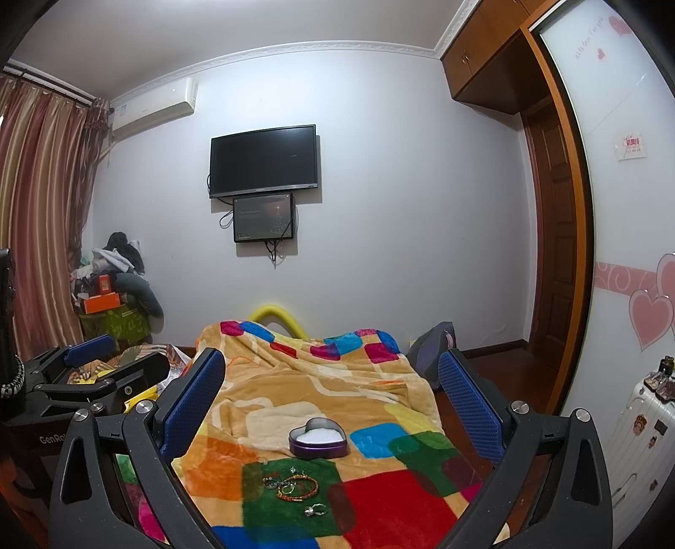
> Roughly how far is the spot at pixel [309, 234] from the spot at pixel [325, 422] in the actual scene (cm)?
I get 135.1cm.
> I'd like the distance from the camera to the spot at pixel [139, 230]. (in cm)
Maybe 164.6cm.
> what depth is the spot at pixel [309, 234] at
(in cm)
Roughly 167.4cm.
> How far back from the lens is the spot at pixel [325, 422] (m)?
I'd estimate 0.455m.
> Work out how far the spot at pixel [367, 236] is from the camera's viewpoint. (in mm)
About 1678mm.
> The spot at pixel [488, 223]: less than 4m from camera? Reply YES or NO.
YES
